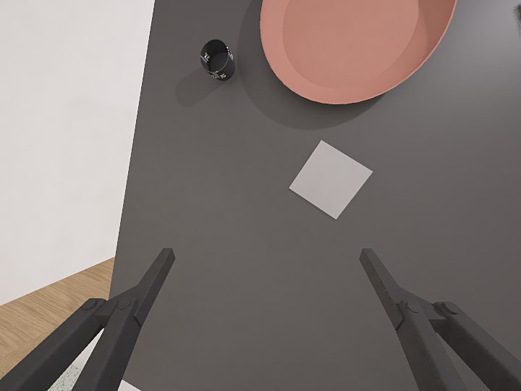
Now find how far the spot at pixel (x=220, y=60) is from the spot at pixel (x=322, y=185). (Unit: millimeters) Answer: 264
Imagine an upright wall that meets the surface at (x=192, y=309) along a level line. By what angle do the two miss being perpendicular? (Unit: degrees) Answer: 0
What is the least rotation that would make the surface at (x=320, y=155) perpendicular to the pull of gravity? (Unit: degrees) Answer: 0
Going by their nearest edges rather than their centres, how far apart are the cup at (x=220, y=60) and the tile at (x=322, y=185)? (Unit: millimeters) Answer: 182
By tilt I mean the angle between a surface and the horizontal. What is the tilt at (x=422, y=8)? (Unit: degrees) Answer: 24
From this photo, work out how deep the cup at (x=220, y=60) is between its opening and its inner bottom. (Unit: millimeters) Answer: 28
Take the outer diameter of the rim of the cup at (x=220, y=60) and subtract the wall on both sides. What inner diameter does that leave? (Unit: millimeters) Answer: 46
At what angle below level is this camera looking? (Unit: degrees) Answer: 75
